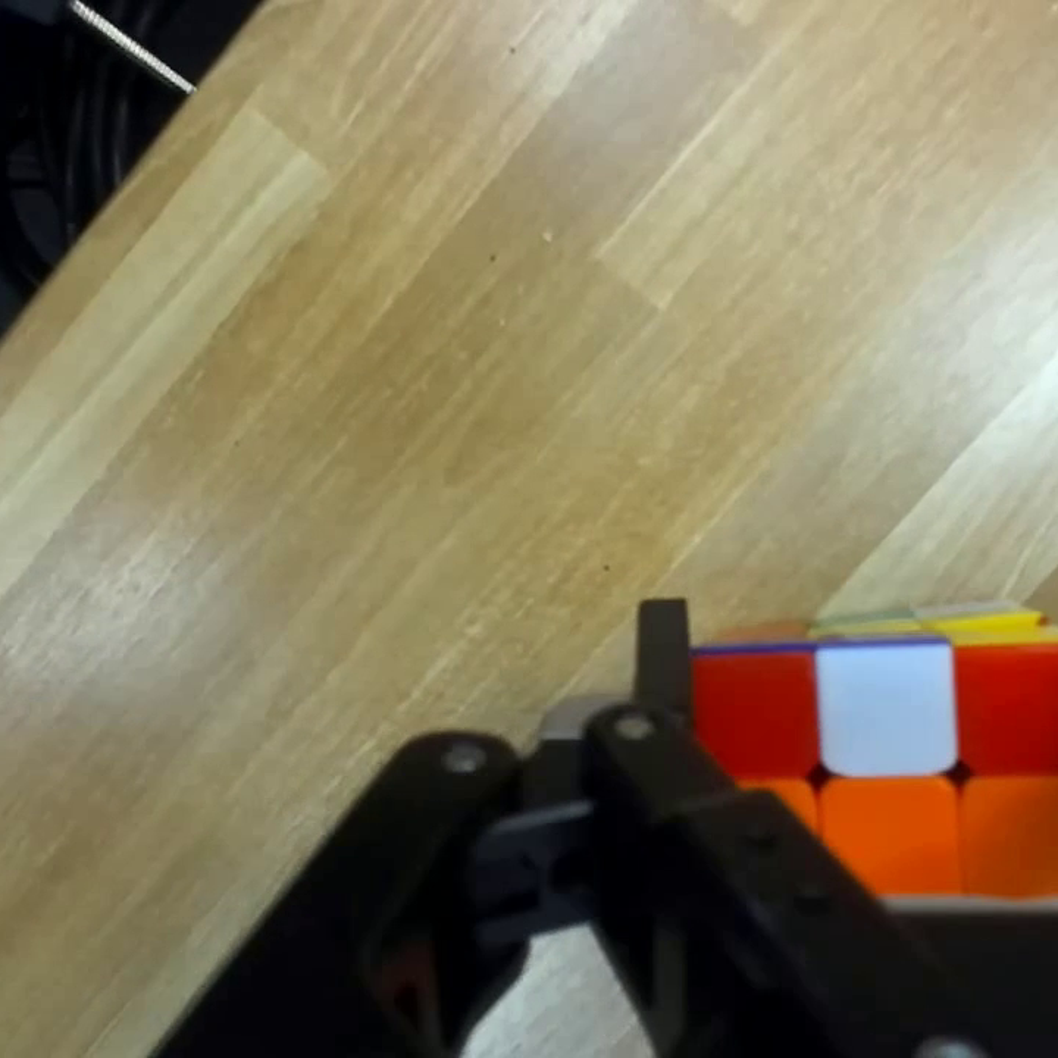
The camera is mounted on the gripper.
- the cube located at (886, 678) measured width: 2 centimeters
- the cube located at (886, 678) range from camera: 15 centimeters
